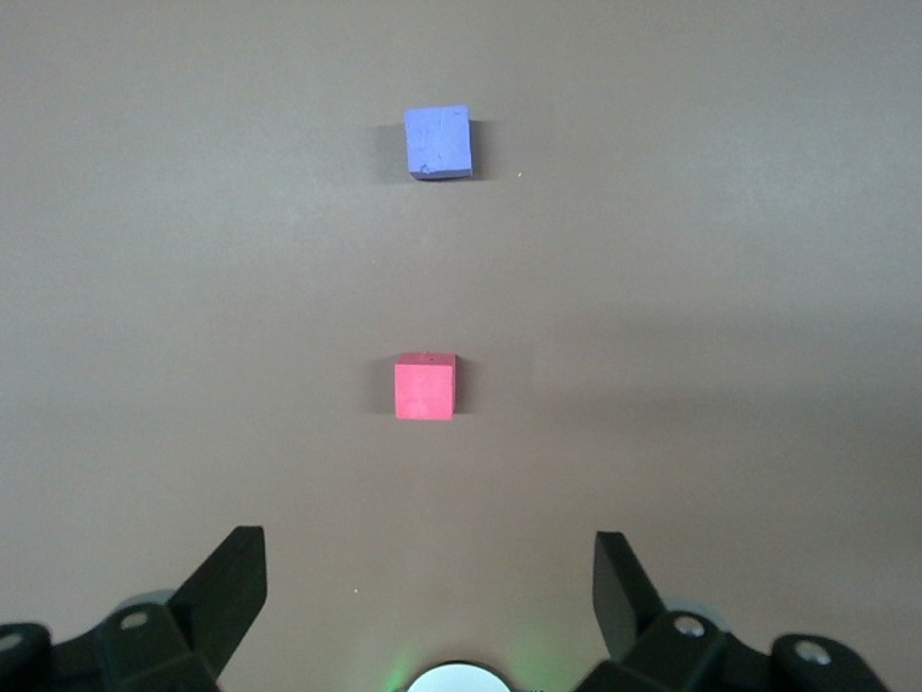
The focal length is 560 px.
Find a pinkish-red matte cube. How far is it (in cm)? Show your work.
Pixel: (427, 387)
Endpoints: (394, 386), (455, 386)
Apparent span = 455 − 394 = 61 px
Physical span ≈ 6.5 cm
Distance = focal length × physical span / apparent span = 560 × 6.5 / 61 = 59.7 cm
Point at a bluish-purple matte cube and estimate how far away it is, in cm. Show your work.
Pixel: (438, 143)
Endpoints: (406, 145), (471, 141)
Apparent span = √((471 − 406)² + (145 − 141)²) = 65 px
Physical span ≈ 6.2 cm
Distance = focal length × physical span / apparent span = 560 × 6.2 / 65 = 53.4 cm
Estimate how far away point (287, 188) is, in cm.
60.3
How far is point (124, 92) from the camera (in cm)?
59.0
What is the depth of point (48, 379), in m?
0.65
